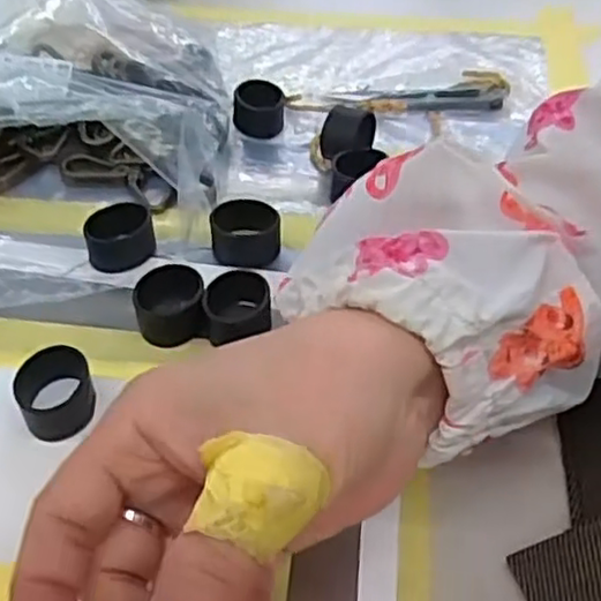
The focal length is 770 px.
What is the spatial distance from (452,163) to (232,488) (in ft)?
0.376

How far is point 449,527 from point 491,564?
0.057 feet

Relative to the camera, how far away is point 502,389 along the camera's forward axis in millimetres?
212

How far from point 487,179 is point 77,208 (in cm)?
21.8

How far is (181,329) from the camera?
11.88 inches

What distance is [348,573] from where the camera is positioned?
9.11 inches

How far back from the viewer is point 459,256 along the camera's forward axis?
8.37 inches

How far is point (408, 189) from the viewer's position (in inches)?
9.10

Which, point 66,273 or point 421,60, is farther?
point 421,60

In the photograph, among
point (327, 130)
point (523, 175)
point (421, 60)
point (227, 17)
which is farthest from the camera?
point (227, 17)

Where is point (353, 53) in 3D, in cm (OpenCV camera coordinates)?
(3.4, -15.9, 50.8)

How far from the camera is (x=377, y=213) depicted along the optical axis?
0.775 feet

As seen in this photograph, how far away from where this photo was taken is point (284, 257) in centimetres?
34.9

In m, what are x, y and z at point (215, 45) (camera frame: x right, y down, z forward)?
(-0.055, -0.164, 0.505)

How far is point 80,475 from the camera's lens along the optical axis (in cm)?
18.8

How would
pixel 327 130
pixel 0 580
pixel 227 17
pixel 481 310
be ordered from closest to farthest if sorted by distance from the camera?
pixel 481 310 < pixel 0 580 < pixel 327 130 < pixel 227 17

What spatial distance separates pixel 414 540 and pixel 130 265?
6.71 inches

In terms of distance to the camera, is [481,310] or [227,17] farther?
[227,17]

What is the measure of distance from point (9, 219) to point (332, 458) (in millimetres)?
250

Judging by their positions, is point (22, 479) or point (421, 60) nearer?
point (22, 479)

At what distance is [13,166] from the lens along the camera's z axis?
38.8 centimetres

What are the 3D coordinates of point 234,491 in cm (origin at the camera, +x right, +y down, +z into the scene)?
(-1.5, 4.3, 17.0)

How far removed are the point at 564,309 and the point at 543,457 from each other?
7.4cm
